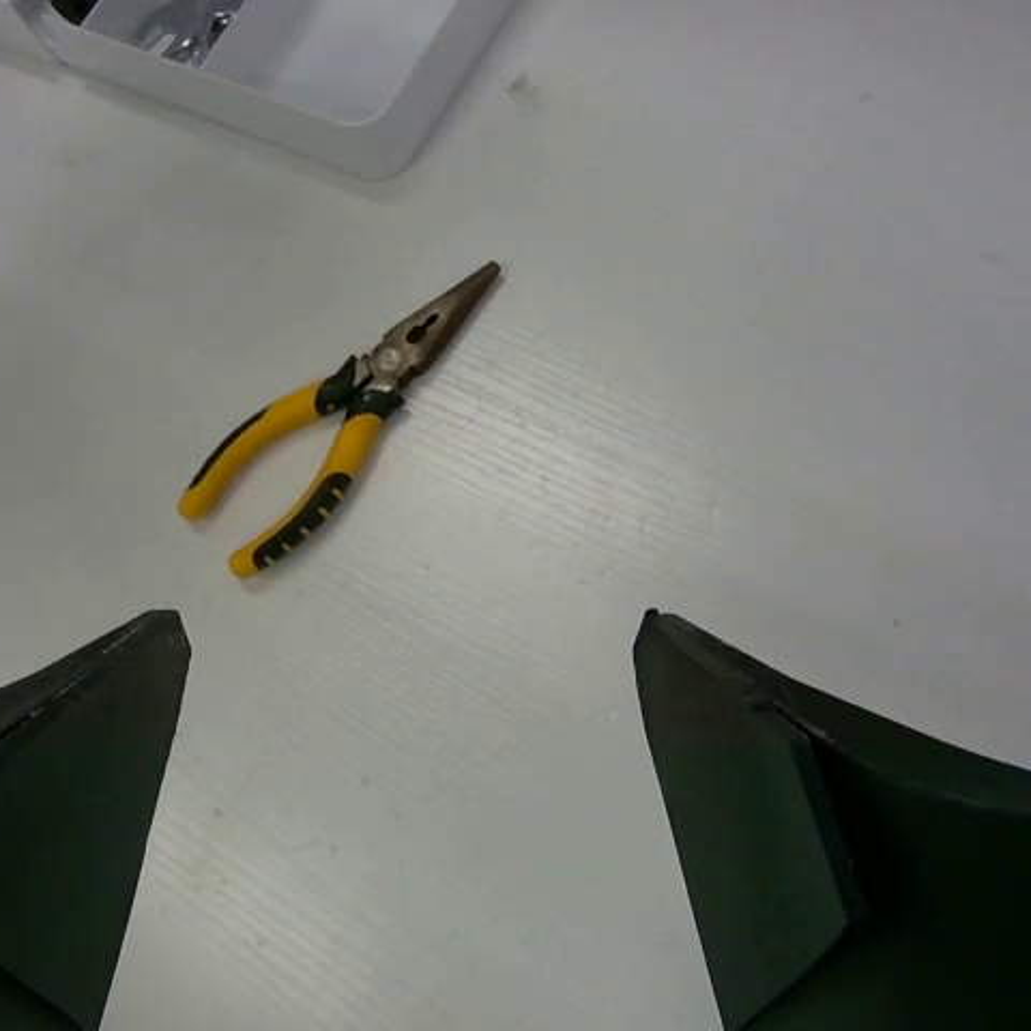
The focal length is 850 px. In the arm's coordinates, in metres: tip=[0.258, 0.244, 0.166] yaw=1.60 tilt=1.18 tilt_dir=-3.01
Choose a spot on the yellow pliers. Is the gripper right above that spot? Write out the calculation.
Yellow pliers: at (366, 385)
Spot straight below the gripper: (525, 707)
Offset right in the picture ~ -0.057 m
Offset up in the picture ~ 0.128 m
Picture right, in the arm's axes = (cos(yaw), sin(yaw)) = (cos(1.60), sin(1.60)) = (-0.029, 1.000)
Picture up, in the arm's axes = (-sin(yaw), cos(yaw)) = (-1.000, -0.029)
Move = offset right * picture right + offset up * picture up = -0.057 * (-0.029, 1.000) + 0.128 * (-1.000, -0.029) = (-0.126, -0.061) m
New position = tip + move = (0.258, 0.244) + (-0.126, -0.061) = (0.132, 0.183) m
Length of the move = sqrt((-0.126)**2 + (-0.061)**2) = 0.140 m
Lined up (within 0.02 m)? 0.140 >= 0.02, so no
